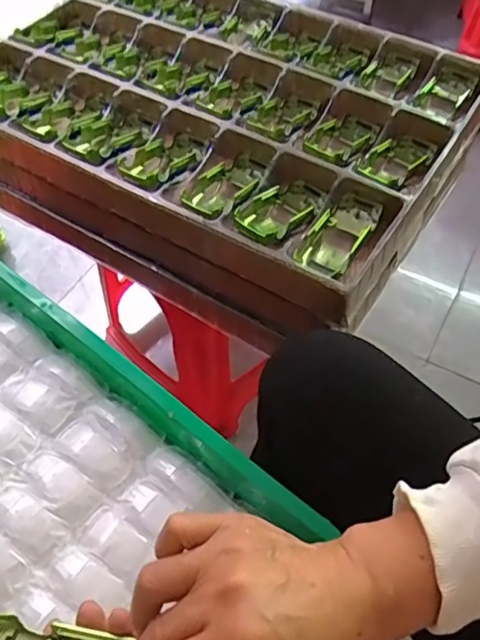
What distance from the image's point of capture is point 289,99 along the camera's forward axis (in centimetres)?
79.8

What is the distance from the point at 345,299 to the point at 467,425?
0.165 m

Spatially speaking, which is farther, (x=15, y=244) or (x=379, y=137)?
(x=15, y=244)

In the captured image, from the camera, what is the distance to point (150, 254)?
68.2 cm

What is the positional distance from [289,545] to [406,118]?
0.597 m

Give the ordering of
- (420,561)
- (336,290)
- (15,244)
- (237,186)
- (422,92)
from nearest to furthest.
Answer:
(420,561) → (336,290) → (237,186) → (422,92) → (15,244)

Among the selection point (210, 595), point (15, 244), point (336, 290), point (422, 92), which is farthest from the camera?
point (15, 244)

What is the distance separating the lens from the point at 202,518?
0.283 metres

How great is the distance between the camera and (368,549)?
290mm

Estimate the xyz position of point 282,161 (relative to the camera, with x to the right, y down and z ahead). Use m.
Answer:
(0.050, -0.189, 0.666)

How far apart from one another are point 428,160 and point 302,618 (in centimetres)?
60.4

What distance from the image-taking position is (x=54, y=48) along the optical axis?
81.3cm

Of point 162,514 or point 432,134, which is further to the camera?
point 432,134

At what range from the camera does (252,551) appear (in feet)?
0.887

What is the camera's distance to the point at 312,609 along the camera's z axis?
0.257 metres

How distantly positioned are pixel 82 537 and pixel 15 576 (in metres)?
0.061

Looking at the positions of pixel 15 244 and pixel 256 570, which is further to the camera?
pixel 15 244

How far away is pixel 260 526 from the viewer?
0.289m

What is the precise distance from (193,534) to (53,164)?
0.542 m

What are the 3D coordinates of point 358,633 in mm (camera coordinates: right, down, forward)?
(58, 152, 263)

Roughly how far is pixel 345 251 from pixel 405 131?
0.217 metres

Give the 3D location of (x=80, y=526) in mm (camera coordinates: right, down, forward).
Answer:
(-142, 183, 484)

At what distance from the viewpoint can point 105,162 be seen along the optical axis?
666mm
